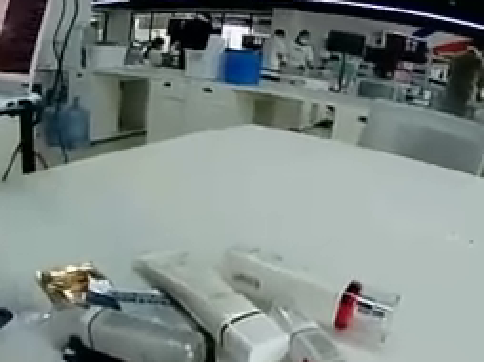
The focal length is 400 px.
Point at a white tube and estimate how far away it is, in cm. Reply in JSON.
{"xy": [242, 330], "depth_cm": 28.4}
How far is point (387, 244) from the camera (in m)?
0.530
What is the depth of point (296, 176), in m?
0.793
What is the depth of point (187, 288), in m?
0.337
